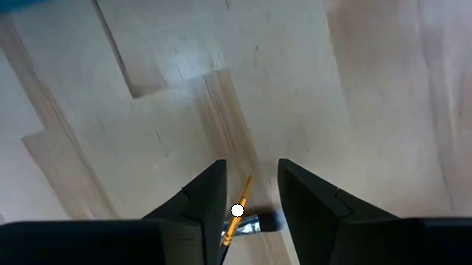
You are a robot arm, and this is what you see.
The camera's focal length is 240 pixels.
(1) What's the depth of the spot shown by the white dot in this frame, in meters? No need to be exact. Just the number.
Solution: 0.11
